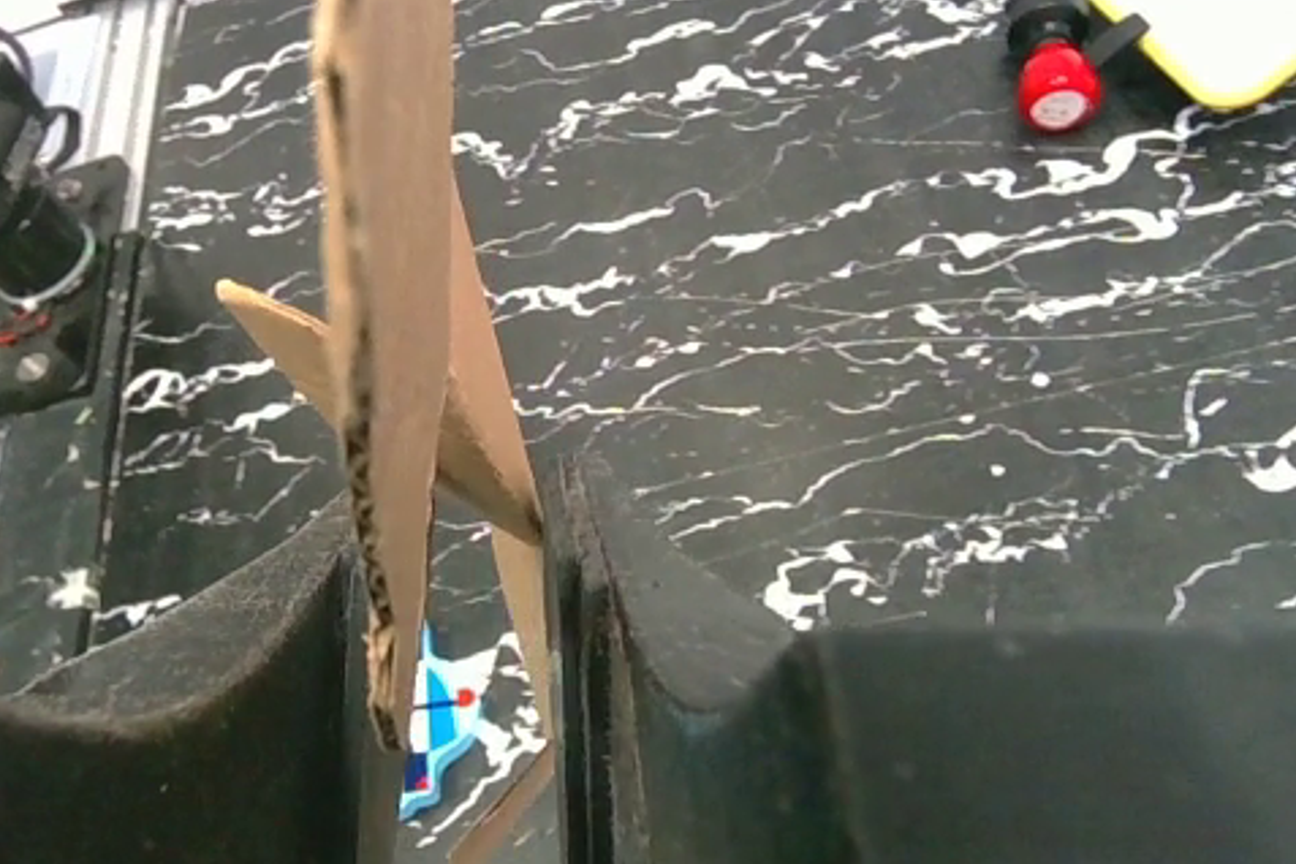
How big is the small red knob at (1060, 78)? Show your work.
Real size ≈ 4.3 cm
Edge pixels: (1060, 42), (1060, 131)
Size in the image = 131 - 42 = 89 px
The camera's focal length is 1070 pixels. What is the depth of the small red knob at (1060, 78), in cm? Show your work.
Distance = focal length * real size / size in the image = 1070 * 4.3 / 89 = 51.7 cm
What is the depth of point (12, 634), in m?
0.52
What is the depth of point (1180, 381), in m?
0.44
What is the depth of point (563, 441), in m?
0.50
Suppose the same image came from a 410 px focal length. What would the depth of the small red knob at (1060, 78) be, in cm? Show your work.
Distance = focal length * real size / size in the image = 410 * 4.3 / 89 = 19.8 cm
